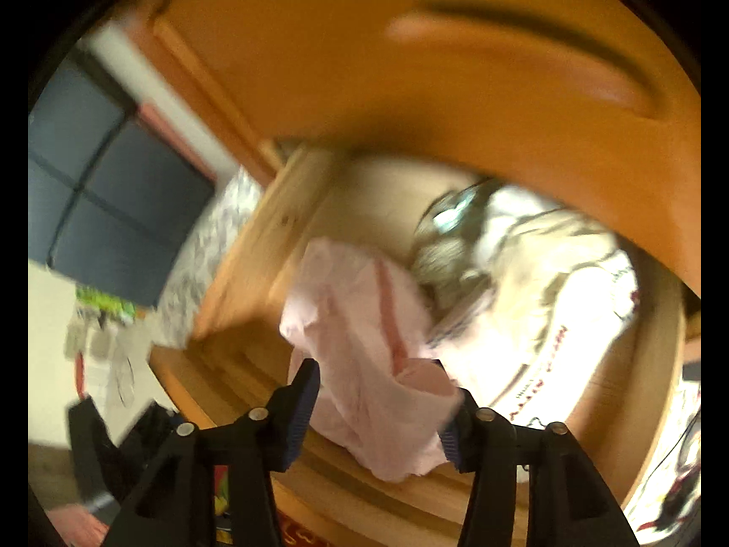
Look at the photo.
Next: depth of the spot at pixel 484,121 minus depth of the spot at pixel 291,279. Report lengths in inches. -6.3
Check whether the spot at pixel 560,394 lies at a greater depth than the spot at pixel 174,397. yes
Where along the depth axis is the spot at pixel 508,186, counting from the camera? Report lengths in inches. 6.6
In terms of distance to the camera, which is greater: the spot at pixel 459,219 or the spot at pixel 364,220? spot at pixel 364,220
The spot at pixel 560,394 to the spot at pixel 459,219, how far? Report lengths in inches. 6.2
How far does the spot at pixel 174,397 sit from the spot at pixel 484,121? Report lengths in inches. 8.9
